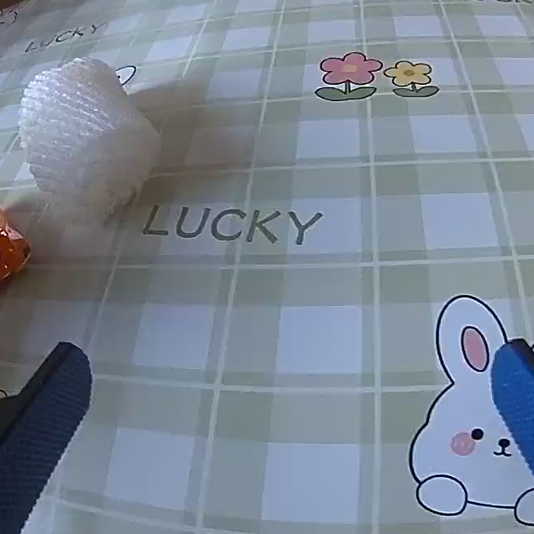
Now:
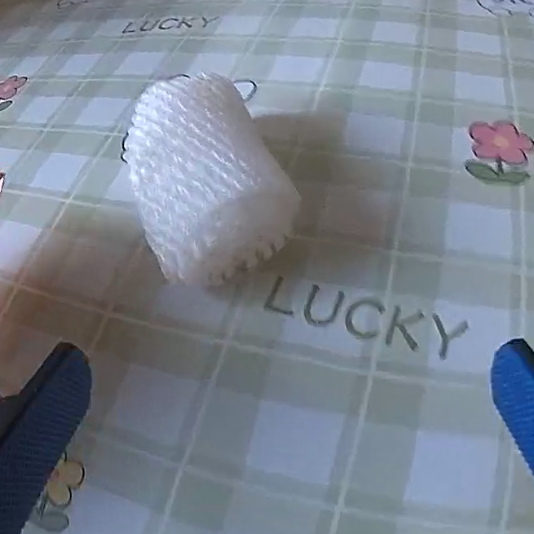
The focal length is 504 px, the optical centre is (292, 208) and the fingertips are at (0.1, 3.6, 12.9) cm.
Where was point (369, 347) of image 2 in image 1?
[233, 246]
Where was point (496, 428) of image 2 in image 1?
[357, 296]
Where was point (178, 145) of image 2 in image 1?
[53, 111]
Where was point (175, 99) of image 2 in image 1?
[52, 79]
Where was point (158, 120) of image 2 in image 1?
[39, 97]
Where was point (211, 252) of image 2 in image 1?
[87, 191]
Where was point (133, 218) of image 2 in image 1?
[37, 190]
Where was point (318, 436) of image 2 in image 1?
[193, 328]
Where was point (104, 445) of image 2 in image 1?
[20, 371]
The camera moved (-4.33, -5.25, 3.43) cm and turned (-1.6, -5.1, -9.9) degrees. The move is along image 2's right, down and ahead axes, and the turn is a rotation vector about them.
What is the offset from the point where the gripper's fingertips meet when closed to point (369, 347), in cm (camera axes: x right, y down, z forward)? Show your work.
Match in image 1: (233, 246)
Lens distortion: small
Corrected for the turn = (233, 246) rotated by (1.6, 5.1, 9.9) degrees = (274, 225)
Shift in y = 225 − 347 = -122 px
Pixels from centre = 225 − 208 = 17 px
Depth = (focal length × move down − pixels from centre × move ahead) ÷ shift = (504 × (-5.25) − 17 × 3.43) ÷ (-122) = (-2646 − 58.31) ÷ (-122) = -2704.31 ÷ (-122) = 22.2 cm
Right of the camera ≈ 3.5 cm
Down from the camera ≈ 6.4 cm
Offset = (right, down, depth) − fingertips = (3.5, 6.4, 22.2) − (0.1, 3.6, 12.9) = (3.4, 2.8, 9.3) cm
Is that point where the fingertips would close? no
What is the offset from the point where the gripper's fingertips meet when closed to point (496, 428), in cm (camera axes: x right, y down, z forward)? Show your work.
Match in image 1: (357, 296)
Lens distortion: too large to triangulate
Depth by eye ≈ 18.2 cm
Right of the camera ≈ 8.5 cm
Down from the camera ≈ 9.1 cm
Offset = (right, down, depth) − fingertips = (8.5, 9.1, 18.2) − (0.1, 3.6, 12.9) = (8.4, 5.5, 5.3) cm
Is that point where the fingertips would close? no
